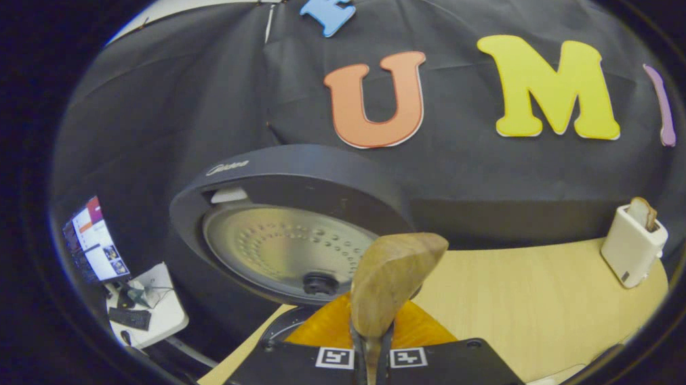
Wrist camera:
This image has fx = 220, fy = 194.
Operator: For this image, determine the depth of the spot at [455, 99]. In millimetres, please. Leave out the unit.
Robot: 480
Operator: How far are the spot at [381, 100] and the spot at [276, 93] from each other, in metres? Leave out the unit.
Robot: 0.444
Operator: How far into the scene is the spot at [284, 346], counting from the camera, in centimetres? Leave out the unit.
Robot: 6.2
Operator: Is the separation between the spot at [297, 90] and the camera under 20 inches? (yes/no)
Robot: No
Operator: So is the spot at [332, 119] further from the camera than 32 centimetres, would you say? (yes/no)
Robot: Yes
